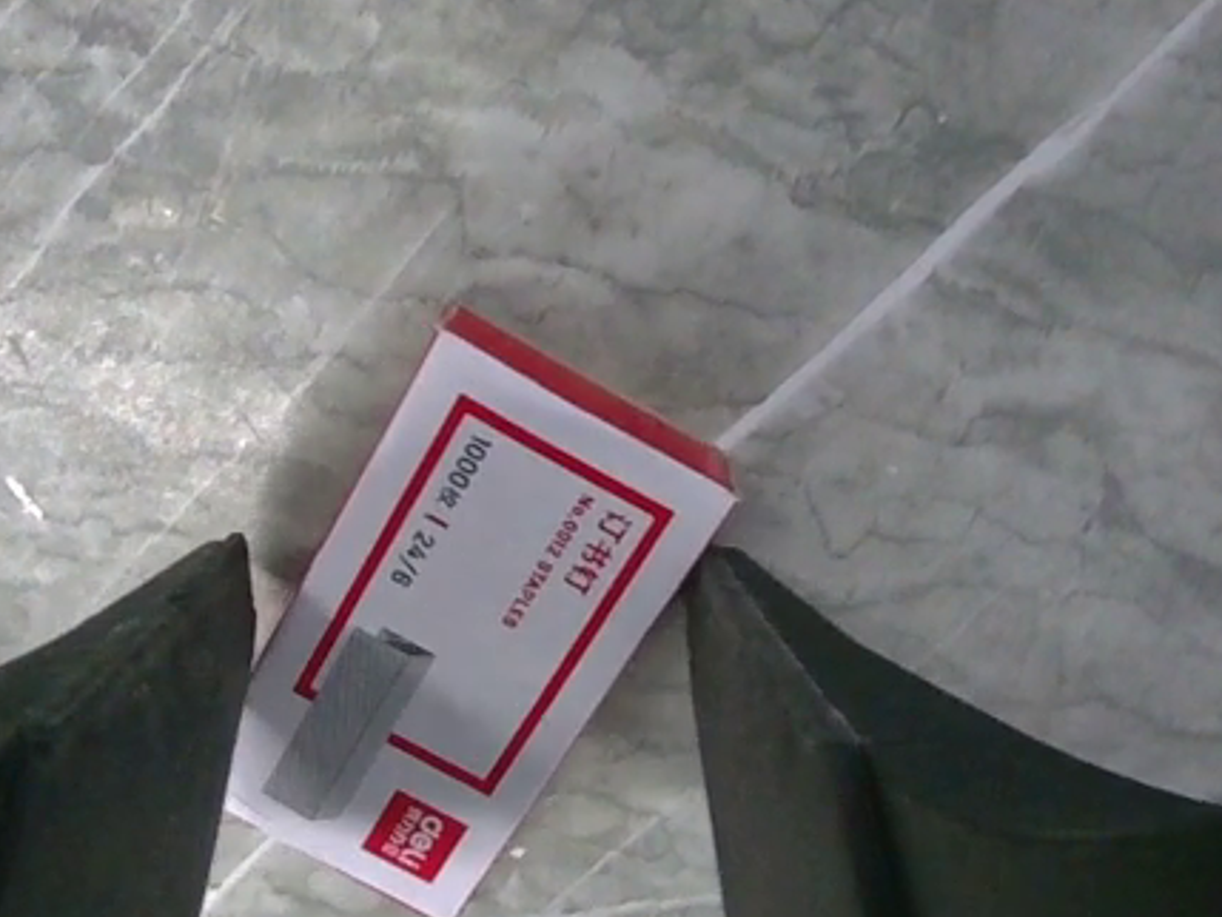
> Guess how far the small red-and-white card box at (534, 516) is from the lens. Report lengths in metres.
about 0.137 metres
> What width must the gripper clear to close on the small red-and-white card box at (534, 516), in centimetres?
about 3.7 centimetres
